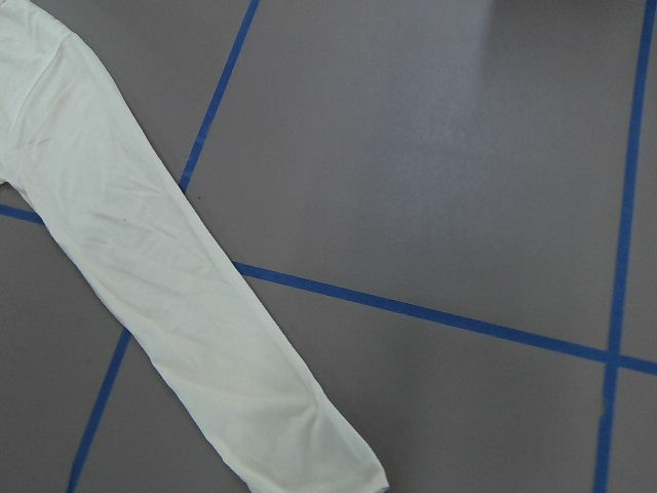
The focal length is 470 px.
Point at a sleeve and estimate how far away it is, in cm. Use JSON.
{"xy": [87, 169], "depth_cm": 47.4}
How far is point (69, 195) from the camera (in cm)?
46.8
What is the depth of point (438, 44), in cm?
48.0
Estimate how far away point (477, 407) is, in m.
0.38
